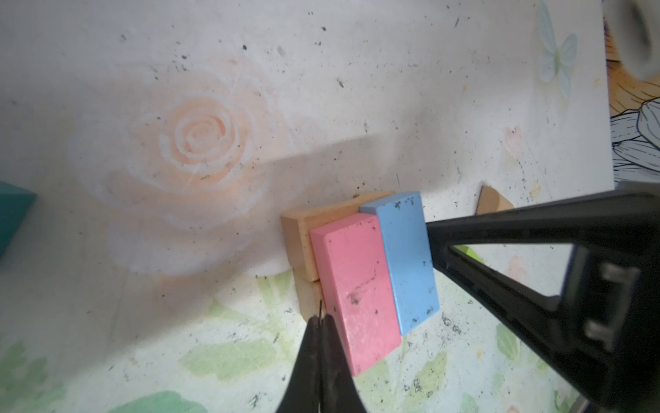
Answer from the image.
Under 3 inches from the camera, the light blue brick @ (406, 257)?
no

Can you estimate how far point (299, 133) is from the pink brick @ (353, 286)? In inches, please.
approx. 3.3 inches

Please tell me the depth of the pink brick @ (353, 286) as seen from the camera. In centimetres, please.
approx. 9.8 centimetres

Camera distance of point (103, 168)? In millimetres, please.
approx. 97 millimetres

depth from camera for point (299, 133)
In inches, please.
approx. 5.3 inches

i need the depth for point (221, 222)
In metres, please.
approx. 0.117 metres

